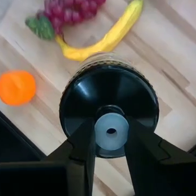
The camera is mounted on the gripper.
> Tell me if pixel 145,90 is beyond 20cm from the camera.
No
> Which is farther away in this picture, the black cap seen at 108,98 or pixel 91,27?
Pixel 91,27
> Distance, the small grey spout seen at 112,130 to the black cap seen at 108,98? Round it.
2cm
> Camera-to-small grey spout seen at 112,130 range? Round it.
10cm
